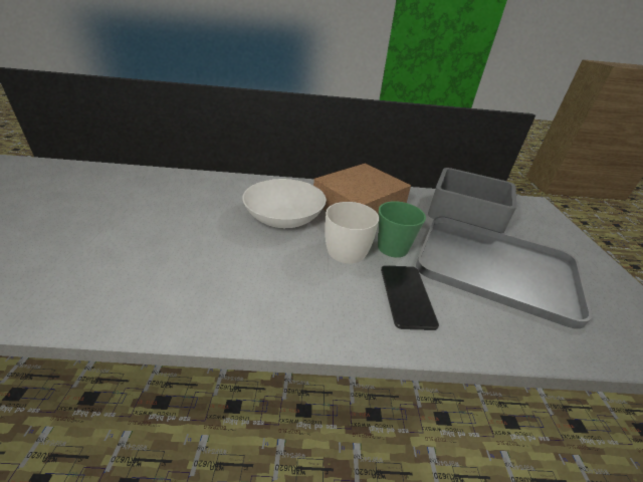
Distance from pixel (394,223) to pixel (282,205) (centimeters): 28.5 cm
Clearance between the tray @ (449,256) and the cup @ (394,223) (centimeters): 1.9 cm
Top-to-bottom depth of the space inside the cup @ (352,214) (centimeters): 7.5 cm
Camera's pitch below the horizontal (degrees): 36 degrees
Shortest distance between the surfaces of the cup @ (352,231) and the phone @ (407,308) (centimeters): 3.7 cm
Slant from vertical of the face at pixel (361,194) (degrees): 90 degrees
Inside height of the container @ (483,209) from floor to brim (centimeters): 6.5 cm
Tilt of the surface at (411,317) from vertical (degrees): 90 degrees
